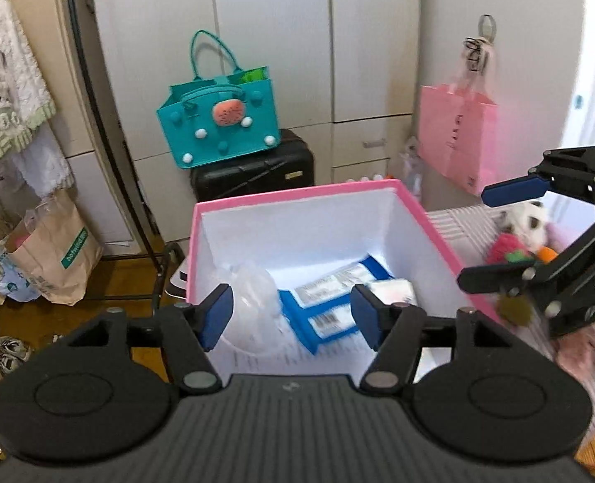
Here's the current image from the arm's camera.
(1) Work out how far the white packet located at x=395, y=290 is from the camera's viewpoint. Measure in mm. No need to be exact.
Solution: approx. 289 mm
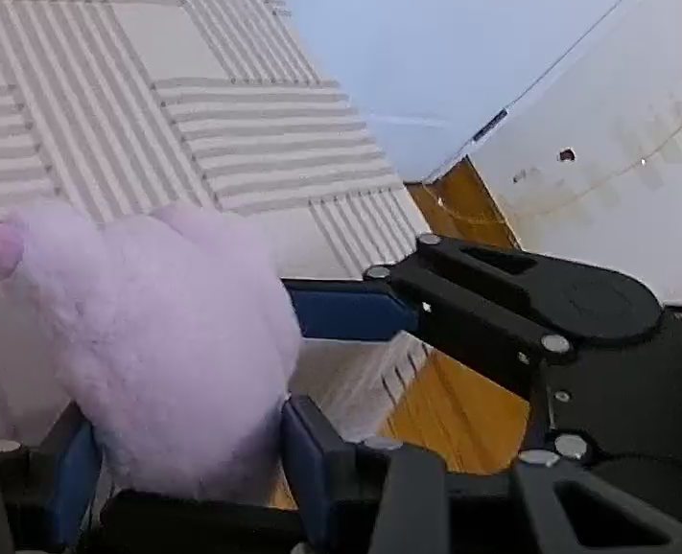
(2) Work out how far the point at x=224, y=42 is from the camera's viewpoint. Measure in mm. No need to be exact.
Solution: approx. 373 mm
